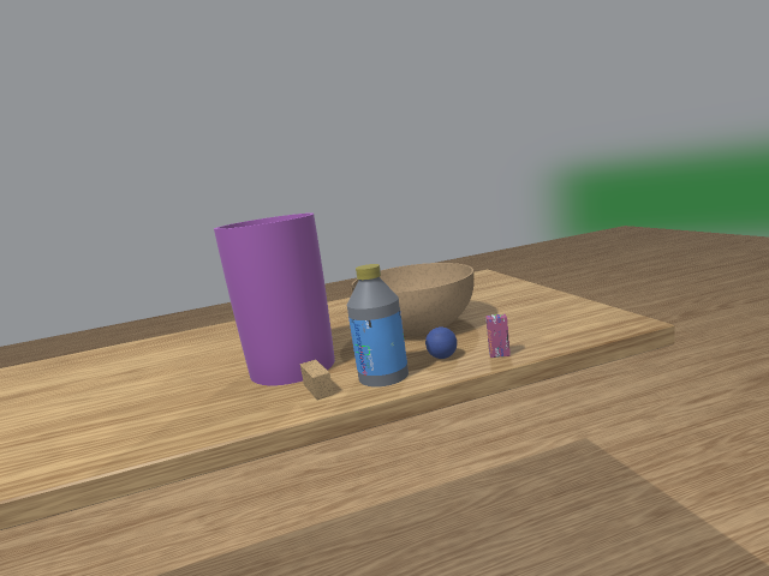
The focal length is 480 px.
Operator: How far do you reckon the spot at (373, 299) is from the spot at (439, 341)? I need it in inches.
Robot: 4.6 inches
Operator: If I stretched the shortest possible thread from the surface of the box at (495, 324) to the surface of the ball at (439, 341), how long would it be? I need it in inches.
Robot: 1.6 inches
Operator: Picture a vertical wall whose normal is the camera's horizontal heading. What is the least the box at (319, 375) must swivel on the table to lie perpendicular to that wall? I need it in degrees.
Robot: 24°
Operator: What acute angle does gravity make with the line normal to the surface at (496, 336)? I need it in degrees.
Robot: 90°
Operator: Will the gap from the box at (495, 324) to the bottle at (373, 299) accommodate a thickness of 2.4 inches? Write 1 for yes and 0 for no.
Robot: 1
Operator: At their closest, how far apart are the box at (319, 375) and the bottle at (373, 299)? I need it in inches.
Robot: 1.6 inches
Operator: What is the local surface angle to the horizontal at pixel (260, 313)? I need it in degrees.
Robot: 88°
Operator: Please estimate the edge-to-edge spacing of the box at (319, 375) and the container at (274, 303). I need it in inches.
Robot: 0.6 inches
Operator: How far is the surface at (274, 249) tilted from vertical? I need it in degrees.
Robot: 1°
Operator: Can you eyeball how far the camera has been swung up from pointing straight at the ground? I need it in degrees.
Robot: 77°
